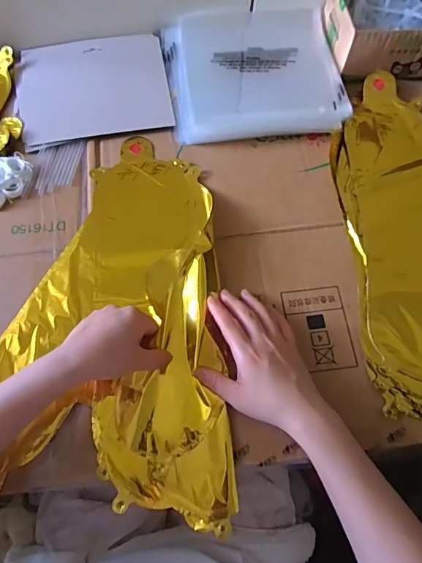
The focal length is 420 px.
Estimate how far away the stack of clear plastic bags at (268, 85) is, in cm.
56.6
